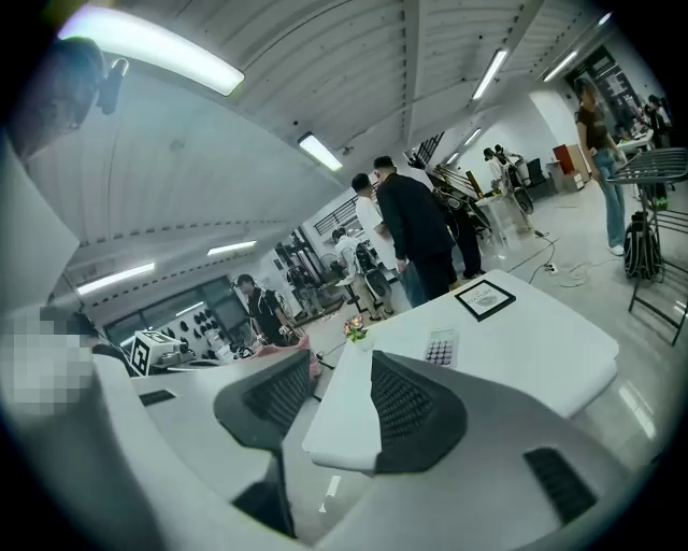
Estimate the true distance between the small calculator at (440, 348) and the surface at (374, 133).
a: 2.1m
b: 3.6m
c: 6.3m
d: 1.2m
b: 3.6m
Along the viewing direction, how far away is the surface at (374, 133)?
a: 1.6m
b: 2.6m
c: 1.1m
b: 2.6m
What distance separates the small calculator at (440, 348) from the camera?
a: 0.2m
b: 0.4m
b: 0.4m
